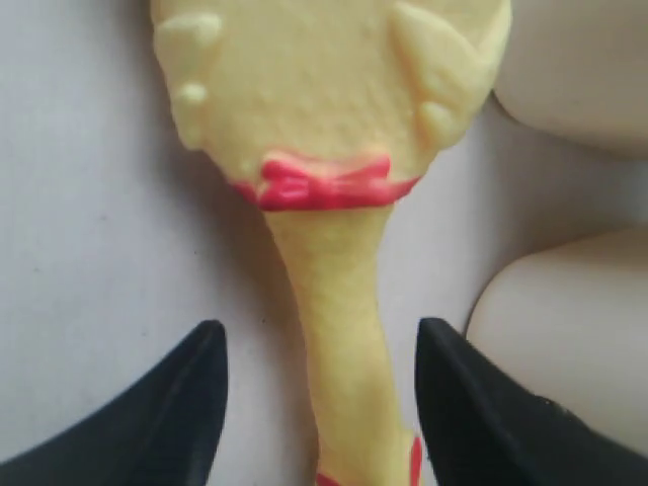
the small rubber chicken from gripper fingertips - 6 centimetres
